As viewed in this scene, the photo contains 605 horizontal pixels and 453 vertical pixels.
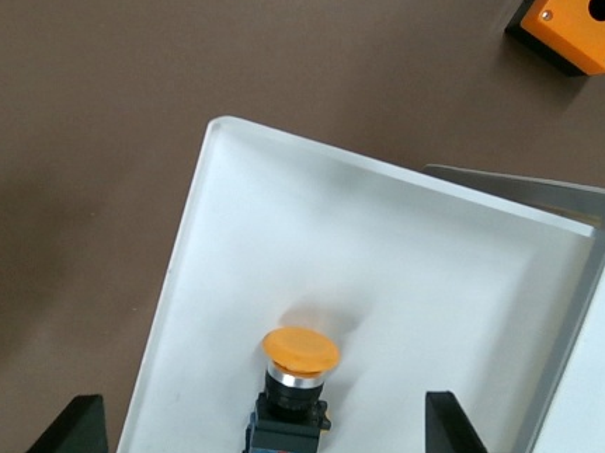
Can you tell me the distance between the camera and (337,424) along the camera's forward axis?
0.983ft

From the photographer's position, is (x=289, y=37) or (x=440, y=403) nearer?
(x=440, y=403)

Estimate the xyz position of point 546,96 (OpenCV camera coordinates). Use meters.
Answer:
(0.220, -0.118, 0.484)

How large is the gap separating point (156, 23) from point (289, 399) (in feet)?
1.130

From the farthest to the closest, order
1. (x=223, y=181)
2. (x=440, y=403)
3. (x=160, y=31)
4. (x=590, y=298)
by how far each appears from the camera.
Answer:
(x=160, y=31) → (x=223, y=181) → (x=590, y=298) → (x=440, y=403)

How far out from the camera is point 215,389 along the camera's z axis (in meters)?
0.292

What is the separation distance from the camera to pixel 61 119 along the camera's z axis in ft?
1.539

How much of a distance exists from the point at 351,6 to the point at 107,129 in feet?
0.785

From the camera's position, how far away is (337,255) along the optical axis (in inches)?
11.09

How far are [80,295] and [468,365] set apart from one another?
1.173ft

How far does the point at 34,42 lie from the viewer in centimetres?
45.6

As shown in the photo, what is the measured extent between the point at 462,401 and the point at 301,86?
11.57 inches

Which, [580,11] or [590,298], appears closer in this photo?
[590,298]

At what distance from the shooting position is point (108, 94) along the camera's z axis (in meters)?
0.467

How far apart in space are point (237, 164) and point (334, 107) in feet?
0.758

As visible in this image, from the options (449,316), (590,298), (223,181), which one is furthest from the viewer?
(449,316)

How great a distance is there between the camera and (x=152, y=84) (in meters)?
0.468

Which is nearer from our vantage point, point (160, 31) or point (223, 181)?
point (223, 181)

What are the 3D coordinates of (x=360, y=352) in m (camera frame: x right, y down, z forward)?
(0.031, 0.067, 0.292)

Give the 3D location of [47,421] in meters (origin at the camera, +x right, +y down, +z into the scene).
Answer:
(-0.244, 0.186, 0.522)

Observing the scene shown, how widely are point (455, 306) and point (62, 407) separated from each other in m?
0.407

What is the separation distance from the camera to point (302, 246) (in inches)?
11.01

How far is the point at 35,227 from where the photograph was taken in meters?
0.486
